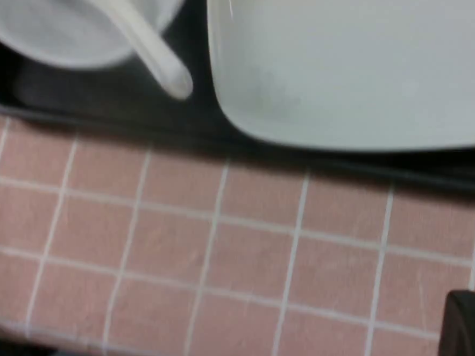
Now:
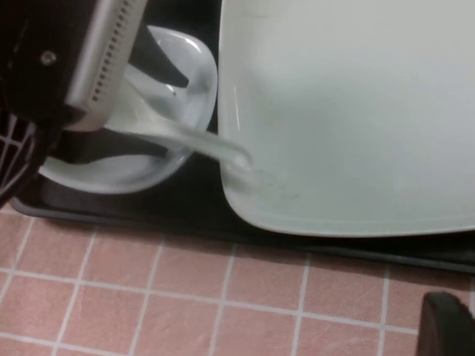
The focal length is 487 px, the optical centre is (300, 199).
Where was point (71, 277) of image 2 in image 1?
[55, 185]
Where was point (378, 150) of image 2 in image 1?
[389, 52]
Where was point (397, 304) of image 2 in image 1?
[400, 224]
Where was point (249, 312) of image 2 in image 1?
[244, 228]
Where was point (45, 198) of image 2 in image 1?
[19, 94]
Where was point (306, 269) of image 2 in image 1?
[305, 184]
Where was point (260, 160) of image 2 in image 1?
[255, 61]
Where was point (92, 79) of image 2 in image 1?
moved
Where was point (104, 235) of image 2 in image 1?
[87, 140]
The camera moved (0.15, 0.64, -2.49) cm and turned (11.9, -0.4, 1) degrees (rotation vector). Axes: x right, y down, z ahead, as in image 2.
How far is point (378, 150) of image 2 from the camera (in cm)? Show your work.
Same point in image 1: (389, 52)
Lens distortion: small
Corrected for the turn = (389, 52) rotated by (-11.9, 0.4, -1) degrees = (387, 156)
Parallax in x = 387 - 378 = 9 px, too small to triangulate
Depth by eye ≈ 33.0 cm
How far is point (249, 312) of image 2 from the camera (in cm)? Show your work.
Same point in image 1: (244, 228)
Lens distortion: small
Corrected for the turn = (244, 228) rotated by (-11.9, 0.4, -1) degrees = (247, 333)
Parallax in y = 333 - 312 = 21 px
Pixels from centre = 333 - 199 = 134 px
Depth = (focal length × move down - pixels from centre × move ahead) / parallax = (487 × 0.64 - 134 × (-2.49)) / 21 = (311.68 - (-333.66)) / 21 = 645.34 / 21 = 30.7 cm
